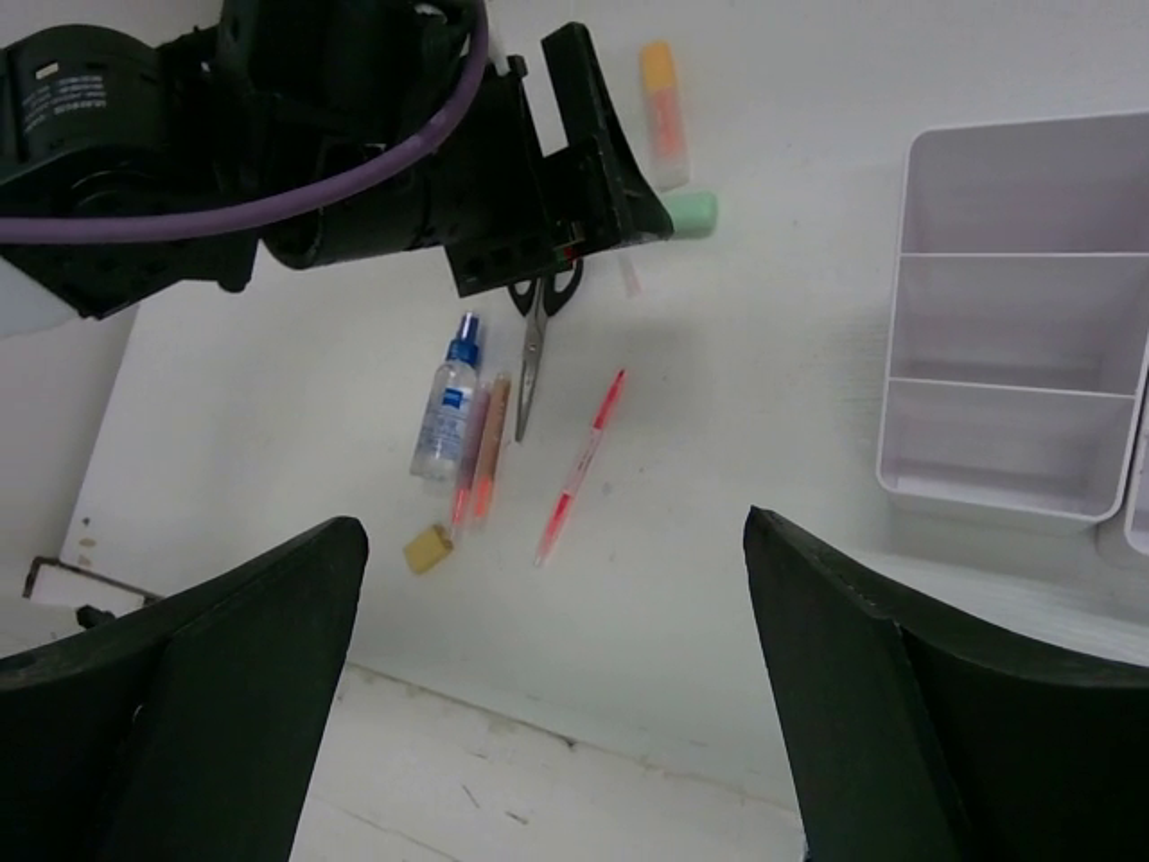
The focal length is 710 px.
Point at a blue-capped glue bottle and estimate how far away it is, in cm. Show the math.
Position in the image: (437, 458)
Edges: (431, 482), (474, 315)
Span in the image = sqrt((474 - 431)^2 + (482 - 315)^2) = 172 px
Actual span ≈ 13.0 cm
Distance = focal length * actual span / span in the image = 710 * 13.0 / 172 = 53.7 cm
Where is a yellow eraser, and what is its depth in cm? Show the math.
Position in the image: (433, 546)
Edges: (407, 565), (448, 533)
Span in the image = sqrt((448 - 407)^2 + (565 - 533)^2) = 52 px
Actual span ≈ 3.9 cm
Distance = focal length * actual span / span in the image = 710 * 3.9 / 52 = 53.2 cm
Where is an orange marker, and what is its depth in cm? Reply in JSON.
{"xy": [659, 79], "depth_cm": 51.4}
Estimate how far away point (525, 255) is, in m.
0.340
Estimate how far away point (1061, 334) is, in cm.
33.9
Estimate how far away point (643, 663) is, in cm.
43.6
